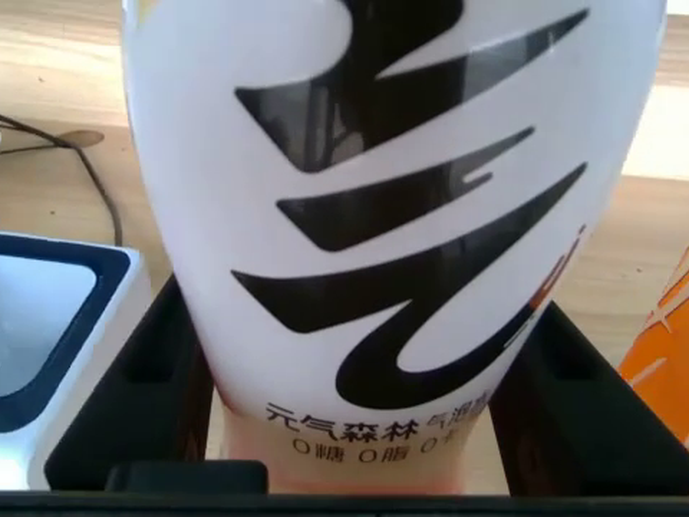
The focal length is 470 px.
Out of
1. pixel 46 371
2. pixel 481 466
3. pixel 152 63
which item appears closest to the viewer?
pixel 152 63

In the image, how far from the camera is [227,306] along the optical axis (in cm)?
6.8

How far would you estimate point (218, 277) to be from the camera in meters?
0.07

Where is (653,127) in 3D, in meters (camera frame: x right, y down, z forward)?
(0.283, -0.121, 0.454)

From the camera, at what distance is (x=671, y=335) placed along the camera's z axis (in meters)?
0.16

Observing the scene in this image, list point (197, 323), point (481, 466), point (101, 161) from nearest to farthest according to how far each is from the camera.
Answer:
point (197, 323)
point (481, 466)
point (101, 161)

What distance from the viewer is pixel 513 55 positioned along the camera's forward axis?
0.159ft

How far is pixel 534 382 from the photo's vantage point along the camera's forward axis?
83mm

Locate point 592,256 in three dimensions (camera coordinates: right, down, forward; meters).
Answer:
(0.187, -0.001, 0.371)

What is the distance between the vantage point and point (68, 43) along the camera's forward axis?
44.2 centimetres

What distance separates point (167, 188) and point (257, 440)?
5.1 centimetres

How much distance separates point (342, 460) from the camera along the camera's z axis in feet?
0.28

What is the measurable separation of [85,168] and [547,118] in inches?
17.81

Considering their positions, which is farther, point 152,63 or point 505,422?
point 505,422

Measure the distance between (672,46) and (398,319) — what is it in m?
0.47

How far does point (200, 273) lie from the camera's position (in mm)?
67

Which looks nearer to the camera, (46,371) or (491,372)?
(491,372)

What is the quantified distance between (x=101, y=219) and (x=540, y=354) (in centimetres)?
35.4

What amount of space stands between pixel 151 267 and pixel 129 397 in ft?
0.86

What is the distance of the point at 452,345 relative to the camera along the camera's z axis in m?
0.07

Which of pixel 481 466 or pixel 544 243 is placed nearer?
pixel 544 243

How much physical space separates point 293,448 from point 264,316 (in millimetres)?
32

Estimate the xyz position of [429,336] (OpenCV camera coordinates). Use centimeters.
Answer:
(1.2, 1.1, 6.8)
